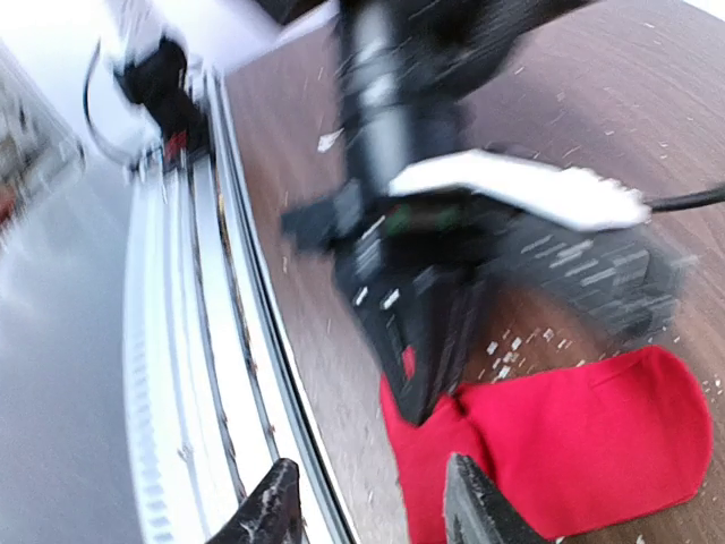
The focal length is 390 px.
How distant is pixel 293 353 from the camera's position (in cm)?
23.1

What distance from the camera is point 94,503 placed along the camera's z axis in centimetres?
19.9

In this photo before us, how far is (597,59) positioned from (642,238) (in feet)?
1.202

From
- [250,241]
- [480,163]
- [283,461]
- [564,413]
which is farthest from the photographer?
[250,241]

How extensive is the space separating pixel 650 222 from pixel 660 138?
9.7 cm

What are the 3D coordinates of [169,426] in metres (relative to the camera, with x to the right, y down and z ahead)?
(-0.133, 0.106, 0.220)

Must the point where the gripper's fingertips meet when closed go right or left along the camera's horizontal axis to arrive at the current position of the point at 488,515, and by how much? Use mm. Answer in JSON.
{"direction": "right", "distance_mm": 22}

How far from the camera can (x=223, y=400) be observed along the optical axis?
0.737ft

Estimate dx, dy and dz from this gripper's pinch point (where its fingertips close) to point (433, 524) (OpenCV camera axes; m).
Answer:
(0.026, 0.053, 0.045)

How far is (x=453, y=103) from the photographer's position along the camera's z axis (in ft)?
0.481

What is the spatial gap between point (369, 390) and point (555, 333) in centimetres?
10.6

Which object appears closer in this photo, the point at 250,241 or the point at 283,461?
the point at 283,461

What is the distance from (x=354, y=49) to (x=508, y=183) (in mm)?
93

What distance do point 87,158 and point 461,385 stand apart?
75.7 cm

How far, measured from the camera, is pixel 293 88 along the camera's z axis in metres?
0.437

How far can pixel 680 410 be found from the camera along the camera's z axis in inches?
5.33

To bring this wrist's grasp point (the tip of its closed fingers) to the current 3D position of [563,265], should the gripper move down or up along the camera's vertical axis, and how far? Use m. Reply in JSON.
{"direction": "up", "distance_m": 0.056}

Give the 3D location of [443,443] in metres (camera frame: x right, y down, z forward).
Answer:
(0.034, 0.078, 0.158)

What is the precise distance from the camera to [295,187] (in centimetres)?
32.0

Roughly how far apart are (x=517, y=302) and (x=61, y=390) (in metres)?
0.388

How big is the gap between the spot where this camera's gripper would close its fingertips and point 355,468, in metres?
0.102

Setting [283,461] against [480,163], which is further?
[480,163]

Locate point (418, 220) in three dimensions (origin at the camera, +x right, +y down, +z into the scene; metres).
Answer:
(0.017, -0.016, 0.129)

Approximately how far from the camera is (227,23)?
54.2 centimetres

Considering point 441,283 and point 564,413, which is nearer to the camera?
point 441,283

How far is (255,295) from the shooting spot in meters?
0.267

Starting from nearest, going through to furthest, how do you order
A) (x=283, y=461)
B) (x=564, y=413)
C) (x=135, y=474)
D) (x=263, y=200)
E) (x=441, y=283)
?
1. (x=283, y=461)
2. (x=441, y=283)
3. (x=564, y=413)
4. (x=135, y=474)
5. (x=263, y=200)
